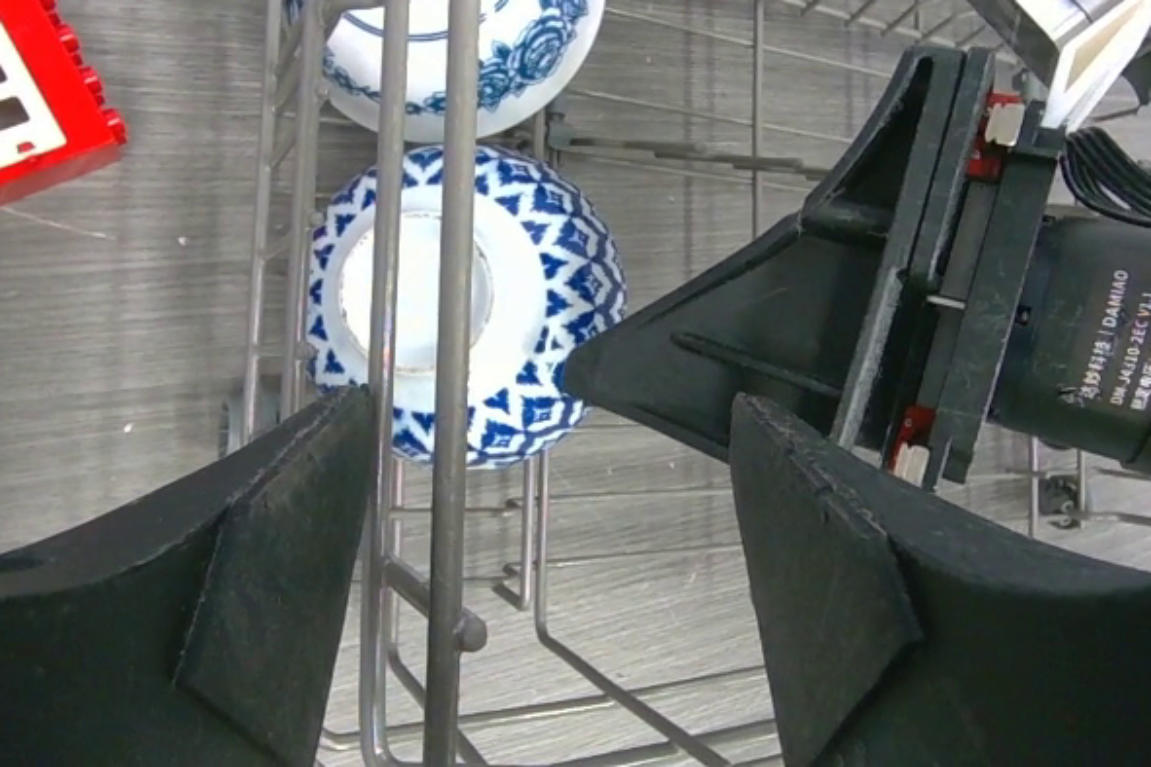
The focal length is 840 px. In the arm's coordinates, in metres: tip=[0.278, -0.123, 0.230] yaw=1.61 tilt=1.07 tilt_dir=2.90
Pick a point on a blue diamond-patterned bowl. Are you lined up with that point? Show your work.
Blue diamond-patterned bowl: pixel (515, 300)
Where the gripper would land, going straight down: (320, 410)
Gap right in the picture ~ 0.032 m
Gap up in the picture ~ 0.032 m
Picture right, in the arm's axes = (cos(yaw), sin(yaw)) = (cos(1.61), sin(1.61)) = (-0.039, 0.999)
Picture up, in the arm's axes = (-sin(yaw), cos(yaw)) = (-0.999, -0.039)
Move = gap right * picture right + gap up * picture up = 0.032 * (-0.039, 0.999) + 0.032 * (-0.999, -0.039) = (-0.033, 0.031) m
Goal = tip + move = (0.278, -0.123) + (-0.033, 0.031) = (0.245, -0.092) m
Length of the move = sqrt((-0.033)**2 + 0.031**2) = 0.045 m
Lined up (within 0.02 m)? 0.045 >= 0.02, so no
